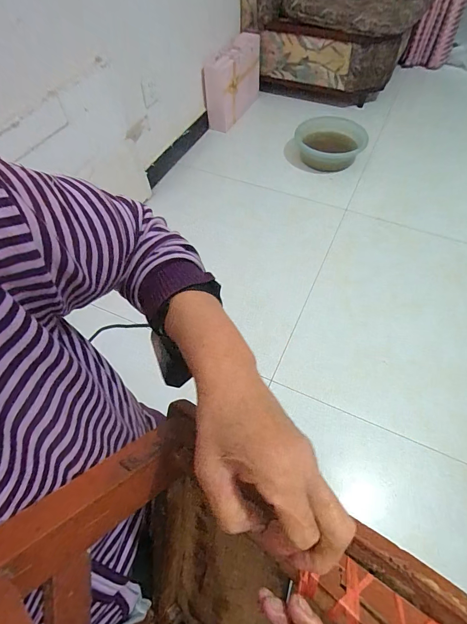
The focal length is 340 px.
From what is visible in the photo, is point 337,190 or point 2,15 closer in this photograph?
point 2,15

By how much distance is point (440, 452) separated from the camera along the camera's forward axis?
33.43 inches

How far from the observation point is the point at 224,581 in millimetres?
331

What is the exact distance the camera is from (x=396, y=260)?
1.19m

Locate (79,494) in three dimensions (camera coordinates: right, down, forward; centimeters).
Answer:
(-10.9, 12.9, 24.3)

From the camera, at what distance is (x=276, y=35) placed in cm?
143.9

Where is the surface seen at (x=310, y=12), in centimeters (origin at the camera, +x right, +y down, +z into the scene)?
(30.8, -118.9, 136.8)

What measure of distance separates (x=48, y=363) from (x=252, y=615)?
0.970 feet

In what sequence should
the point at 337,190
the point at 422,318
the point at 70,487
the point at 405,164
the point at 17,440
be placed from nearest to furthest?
the point at 17,440 → the point at 70,487 → the point at 422,318 → the point at 337,190 → the point at 405,164

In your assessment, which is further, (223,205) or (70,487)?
(223,205)

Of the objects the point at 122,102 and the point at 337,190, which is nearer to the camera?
the point at 122,102

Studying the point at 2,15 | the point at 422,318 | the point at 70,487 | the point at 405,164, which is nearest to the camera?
the point at 70,487

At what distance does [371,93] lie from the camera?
1.60 meters

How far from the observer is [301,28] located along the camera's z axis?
55.57 inches

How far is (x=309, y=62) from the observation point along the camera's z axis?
4.957ft

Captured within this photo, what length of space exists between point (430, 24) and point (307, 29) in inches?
26.16

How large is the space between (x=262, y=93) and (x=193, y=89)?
44.0 centimetres

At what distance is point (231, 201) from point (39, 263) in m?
1.24

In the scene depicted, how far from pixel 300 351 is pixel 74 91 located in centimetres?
93.1

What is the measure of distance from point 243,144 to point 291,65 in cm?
42.6

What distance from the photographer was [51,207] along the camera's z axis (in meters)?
0.23

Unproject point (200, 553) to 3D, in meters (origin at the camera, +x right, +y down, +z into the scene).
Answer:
(-0.033, 0.246, 0.351)

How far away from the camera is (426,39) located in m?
1.66
